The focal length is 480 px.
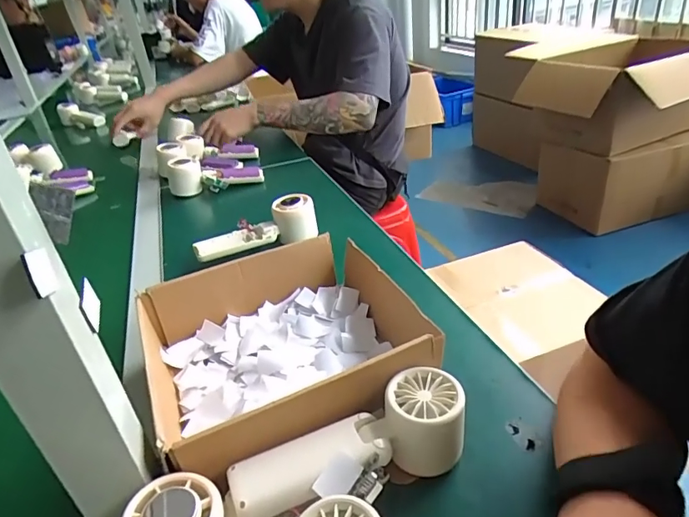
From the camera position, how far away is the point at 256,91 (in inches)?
63.17

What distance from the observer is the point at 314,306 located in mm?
492

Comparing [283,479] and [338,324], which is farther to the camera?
[338,324]

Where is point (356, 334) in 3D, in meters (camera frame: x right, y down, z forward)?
(0.012, 0.073, 0.458)

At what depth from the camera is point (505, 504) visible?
0.32 m

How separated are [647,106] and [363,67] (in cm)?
140.1

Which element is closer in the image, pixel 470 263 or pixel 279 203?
pixel 279 203

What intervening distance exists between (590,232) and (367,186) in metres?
1.21

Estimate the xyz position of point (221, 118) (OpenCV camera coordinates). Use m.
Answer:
(-0.269, -0.305, 1.052)

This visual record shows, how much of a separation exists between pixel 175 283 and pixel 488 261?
981mm

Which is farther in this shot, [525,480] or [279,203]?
[279,203]

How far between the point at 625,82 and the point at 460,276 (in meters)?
1.10

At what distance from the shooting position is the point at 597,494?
22.3cm

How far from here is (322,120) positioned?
102.7 cm

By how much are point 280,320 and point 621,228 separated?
76.97 inches

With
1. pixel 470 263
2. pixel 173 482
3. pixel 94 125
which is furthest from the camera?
pixel 94 125

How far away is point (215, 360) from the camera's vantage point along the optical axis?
0.45 meters

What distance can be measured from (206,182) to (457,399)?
0.66 metres

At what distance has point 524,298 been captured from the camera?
1194 mm

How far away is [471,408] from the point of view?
15.31 inches

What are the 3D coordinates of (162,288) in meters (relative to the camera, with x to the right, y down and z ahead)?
(-0.174, 0.028, 0.458)

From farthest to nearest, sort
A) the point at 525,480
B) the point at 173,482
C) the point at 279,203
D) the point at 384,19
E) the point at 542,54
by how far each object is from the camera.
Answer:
the point at 542,54 → the point at 384,19 → the point at 279,203 → the point at 525,480 → the point at 173,482

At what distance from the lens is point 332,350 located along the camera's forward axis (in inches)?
17.57
